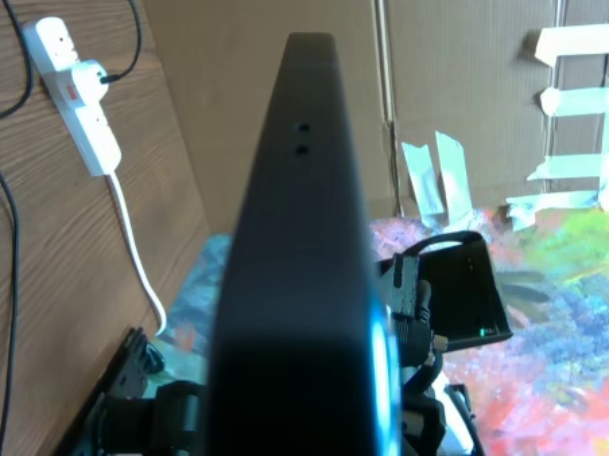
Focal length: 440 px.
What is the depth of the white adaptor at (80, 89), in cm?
54.6
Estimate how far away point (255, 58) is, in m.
0.859
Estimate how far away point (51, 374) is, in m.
0.500
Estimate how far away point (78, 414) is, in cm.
53.7
